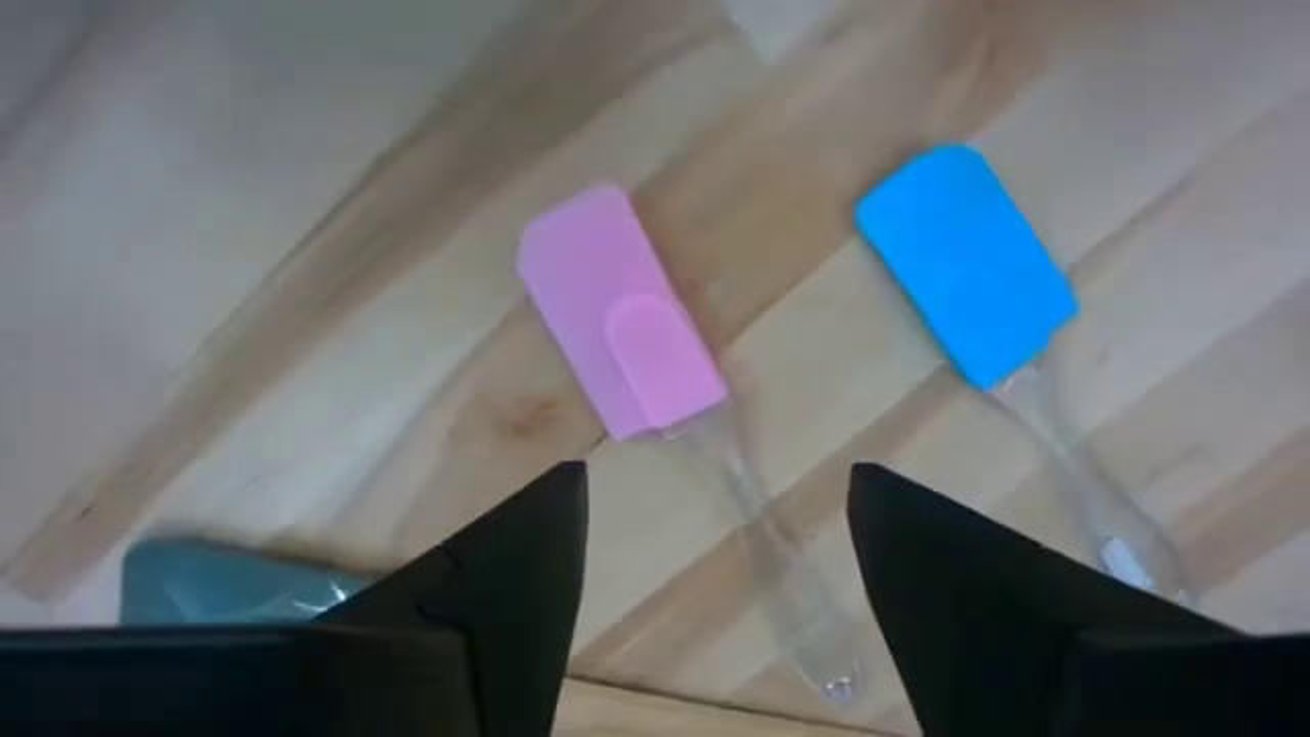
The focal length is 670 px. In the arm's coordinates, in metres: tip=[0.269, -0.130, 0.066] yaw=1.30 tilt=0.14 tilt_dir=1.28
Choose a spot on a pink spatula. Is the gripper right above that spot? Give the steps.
Pink spatula: pixel (619, 314)
Where the gripper would land: (668, 371)
Error right in the image ≈ -0.012 m
Error up in the image ≈ 0.014 m
Image right, in the arm's axes = (cos(yaw), sin(yaw)) = (cos(1.30), sin(1.30)) = (0.267, 0.964)
Image up, in the arm's axes = (-sin(yaw), cos(yaw)) = (-0.964, 0.267)
Move = error right · image right + error up · image up = -0.012 · (0.267, 0.964) + 0.014 · (-0.964, 0.267) = (-0.017, -0.008) m
New position = tip + move = (0.269, -0.130) + (-0.017, -0.008) = (0.252, -0.138) m
Distance to move = √((-0.017)² + (-0.008)²) = 0.019 m
Lined up (within 0.02 m)? 0.019 < 0.02, so yes
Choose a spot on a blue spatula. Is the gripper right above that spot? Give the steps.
Blue spatula: pixel (963, 261)
Where the gripper would land: (668, 371)
Error right in the image ≈ 0.069 m
Error up in the image ≈ 0.027 m
Image right, in the arm's axes = (cos(yaw), sin(yaw)) = (cos(1.30), sin(1.30)) = (0.267, 0.964)
Image up, in the arm's axes = (-sin(yaw), cos(yaw)) = (-0.964, 0.267)
Move = error right · image right + error up · image up = 0.069 · (0.267, 0.964) + 0.027 · (-0.964, 0.267) = (-0.008, 0.074) m
New position = tip + move = (0.269, -0.130) + (-0.008, 0.074) = (0.261, -0.056) m
Distance to move = √((-0.008)² + 0.074²) = 0.074 m
Lined up (within 0.02 m)? 0.074 ≥ 0.02, so no
